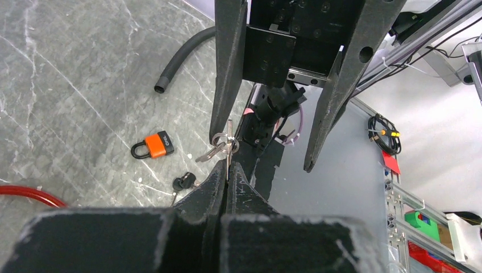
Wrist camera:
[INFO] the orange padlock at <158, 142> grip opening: 4.1 cm
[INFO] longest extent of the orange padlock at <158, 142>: 7.0 cm
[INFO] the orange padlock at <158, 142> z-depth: 45.9 cm
